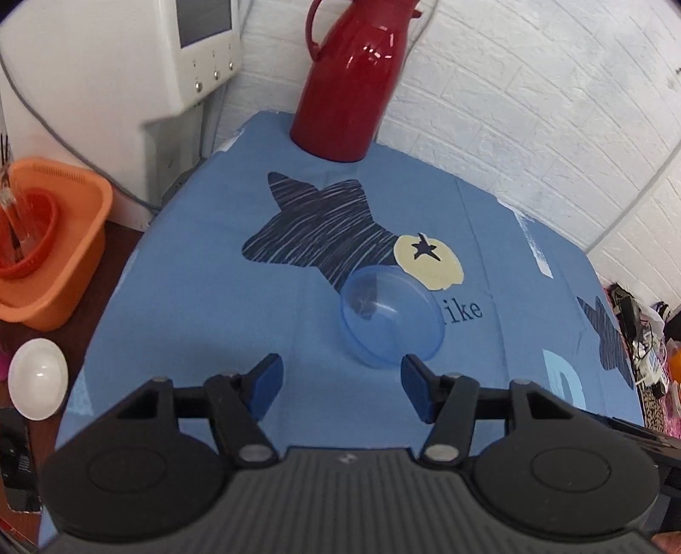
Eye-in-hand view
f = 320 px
Query: How much extra distance from the camera does point (587,235) have compared with point (290,216) in millimeters? Digits only.
Result: 312
Query: Say the depth of point (80,284). (Unit: millimeters) Digits only.
Result: 334
Query: How far does point (520,465) lie from the point of view of this shot in millimeters? Digits only.
Result: 51
Query: Would you say point (560,380) is behind point (571,299), depth-wise, from the camera's view?
Result: No
Query: Give me the range from the camera to point (606,170). (Unit: millimeters) Digits only.
Result: 526
Query: Measure the straight-line distance from point (520,465) to point (587,235). (Unit: millimeters) Digits only.
Result: 884
